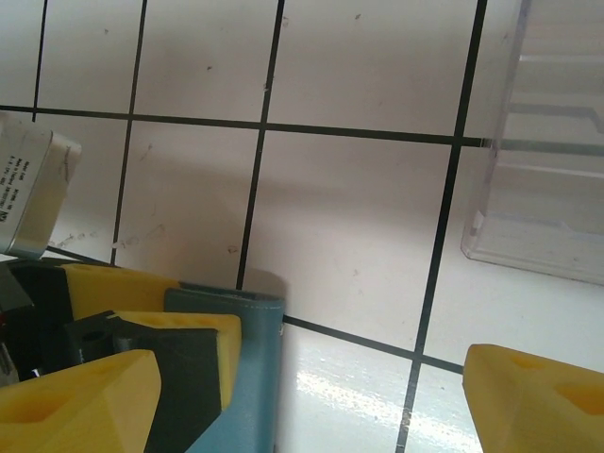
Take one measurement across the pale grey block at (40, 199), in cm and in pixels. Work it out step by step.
Actual span ≈ 4.5 cm
Opposite edges: (40, 125), (40, 256)
Apparent span = 256 - 125 = 131 px
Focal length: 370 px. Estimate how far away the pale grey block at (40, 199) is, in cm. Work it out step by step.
Depth = focal length × actual span / apparent span = 370 × 4.5 / 131 = 12.7 cm
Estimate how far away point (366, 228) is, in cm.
18.1
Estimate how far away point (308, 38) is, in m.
0.193
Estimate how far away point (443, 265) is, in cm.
16.7
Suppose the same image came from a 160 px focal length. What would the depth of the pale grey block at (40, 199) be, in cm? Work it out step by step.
Depth = focal length × actual span / apparent span = 160 × 4.5 / 131 = 5.5 cm
